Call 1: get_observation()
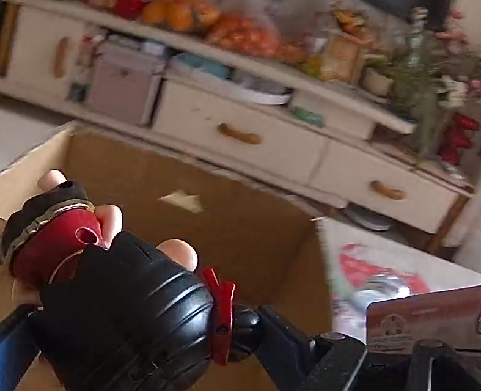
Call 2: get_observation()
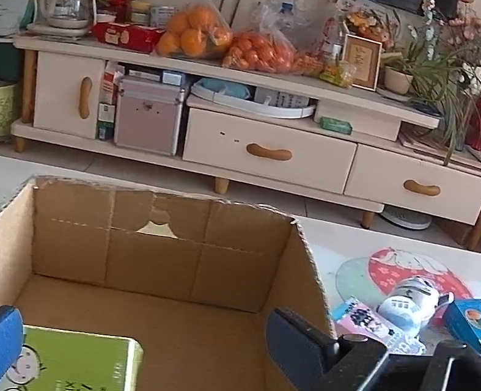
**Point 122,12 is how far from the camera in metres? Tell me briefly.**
In this image, the depth of point 122,12 is roughly 1.43 meters.

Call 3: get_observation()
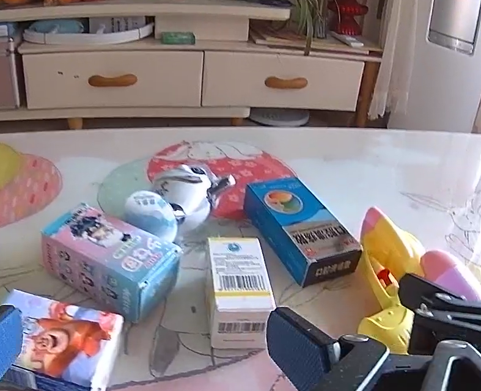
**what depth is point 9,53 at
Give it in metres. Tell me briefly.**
Point 9,53 sits 1.12 meters from the camera.

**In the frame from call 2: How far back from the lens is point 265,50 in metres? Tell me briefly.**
The distance from the camera to point 265,50 is 1.30 meters.

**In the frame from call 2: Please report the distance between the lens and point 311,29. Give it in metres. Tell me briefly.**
Point 311,29 has a depth from the camera of 1.44 meters.

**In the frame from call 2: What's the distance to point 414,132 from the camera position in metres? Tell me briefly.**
The distance between the lens and point 414,132 is 1.40 meters.

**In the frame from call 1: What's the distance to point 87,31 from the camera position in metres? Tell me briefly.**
Point 87,31 sits 1.26 meters from the camera.

